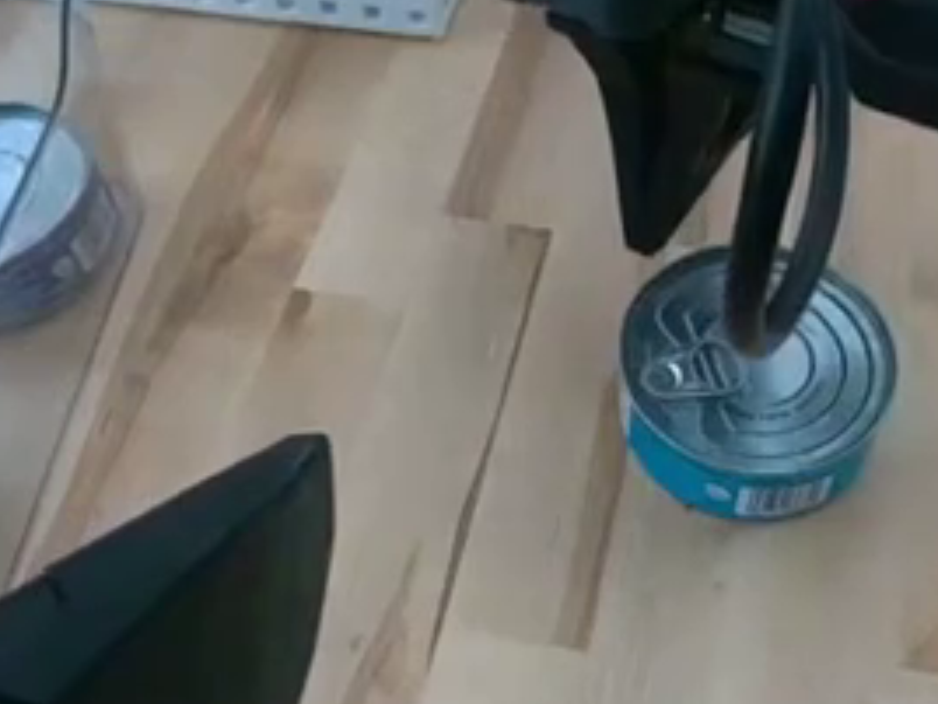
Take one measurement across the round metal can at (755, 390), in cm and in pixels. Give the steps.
Actual span ≈ 7.8 cm
Endpoints: (622, 360), (881, 419)
Span in the image = √((881 - 622)² + (419 - 360)²) = 266 px
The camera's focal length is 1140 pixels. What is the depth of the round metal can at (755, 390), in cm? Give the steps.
Depth = focal length · actual span / span in the image = 1140 · 7.8 / 266 = 33.4 cm
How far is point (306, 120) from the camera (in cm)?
46.9
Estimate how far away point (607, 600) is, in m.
0.335
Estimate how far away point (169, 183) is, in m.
0.449
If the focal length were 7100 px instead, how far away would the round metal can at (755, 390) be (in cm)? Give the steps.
Depth = focal length · actual span / span in the image = 7100 · 7.8 / 266 = 208.2 cm
